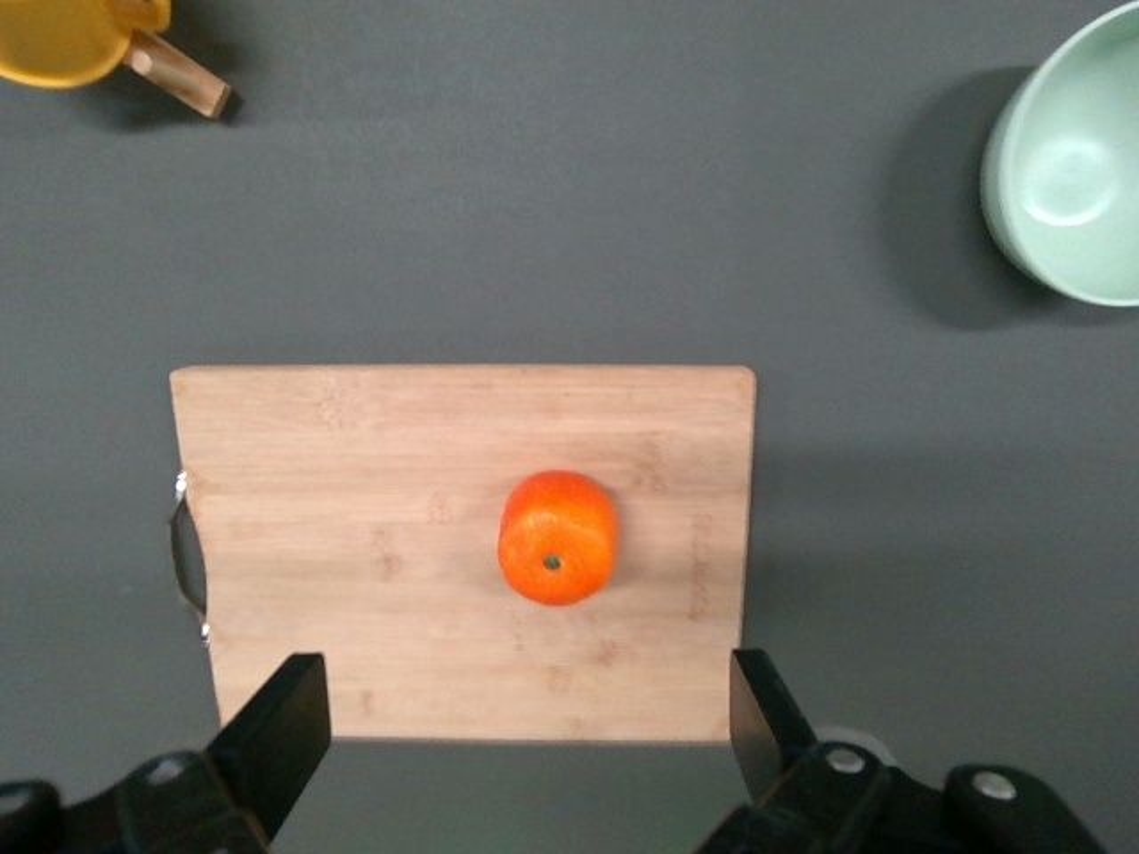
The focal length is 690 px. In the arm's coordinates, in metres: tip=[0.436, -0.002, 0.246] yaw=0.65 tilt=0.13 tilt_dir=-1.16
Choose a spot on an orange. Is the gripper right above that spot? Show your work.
Orange: pixel (557, 536)
Going straight down, the gripper lands at: (569, 456)
Error right in the picture ≈ -0.005 m
Error up in the picture ≈ -0.029 m
Picture right, in the arm's axes = (cos(yaw), sin(yaw)) = (cos(0.65), sin(0.65)) = (0.796, 0.605)
Picture up, in the arm's axes = (-sin(yaw), cos(yaw)) = (-0.605, 0.796)
Move = error right × picture right + error up × picture up = -0.005 × (0.796, 0.605) + (-0.029) × (-0.605, 0.796) = (0.014, -0.026) m
New position = tip + move = (0.436, -0.002) + (0.014, -0.026) = (0.450, -0.028) m
Length of the move = √(0.014² + (-0.026)²) = 0.030 m
Lined up (within 0.02 m)? 0.030 ≥ 0.02, so no
